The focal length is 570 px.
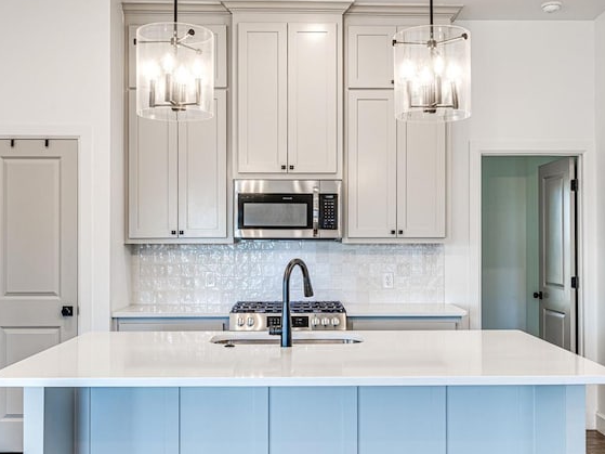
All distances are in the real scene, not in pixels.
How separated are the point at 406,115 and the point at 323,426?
1.30 meters

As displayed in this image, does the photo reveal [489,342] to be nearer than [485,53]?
Yes

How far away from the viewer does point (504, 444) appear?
2.11m

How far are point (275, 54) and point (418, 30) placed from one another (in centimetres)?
182

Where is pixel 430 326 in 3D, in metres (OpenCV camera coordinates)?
(0.85, 0.66, 3.76)

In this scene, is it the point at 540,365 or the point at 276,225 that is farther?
the point at 276,225

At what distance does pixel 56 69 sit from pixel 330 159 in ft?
6.15

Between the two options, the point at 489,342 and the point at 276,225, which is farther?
the point at 276,225

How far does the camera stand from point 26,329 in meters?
3.71

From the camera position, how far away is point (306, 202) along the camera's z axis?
3.91 metres

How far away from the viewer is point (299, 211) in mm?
3907

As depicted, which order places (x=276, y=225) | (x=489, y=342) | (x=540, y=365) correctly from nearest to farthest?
(x=540, y=365), (x=489, y=342), (x=276, y=225)

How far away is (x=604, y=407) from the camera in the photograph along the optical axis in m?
4.04

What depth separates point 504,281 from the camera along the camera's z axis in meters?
5.55

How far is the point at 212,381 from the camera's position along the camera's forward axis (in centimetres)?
180

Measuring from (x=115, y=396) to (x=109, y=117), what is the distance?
2.14 m

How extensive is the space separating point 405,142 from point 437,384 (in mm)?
2457

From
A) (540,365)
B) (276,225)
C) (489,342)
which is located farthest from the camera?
(276,225)

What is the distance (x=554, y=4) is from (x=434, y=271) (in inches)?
80.4

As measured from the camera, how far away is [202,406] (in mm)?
2140

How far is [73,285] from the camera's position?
3.72 metres

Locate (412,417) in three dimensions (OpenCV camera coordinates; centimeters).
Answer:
(42, 72, 212)

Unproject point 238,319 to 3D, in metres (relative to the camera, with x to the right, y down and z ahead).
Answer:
(-0.40, 0.58, 3.61)
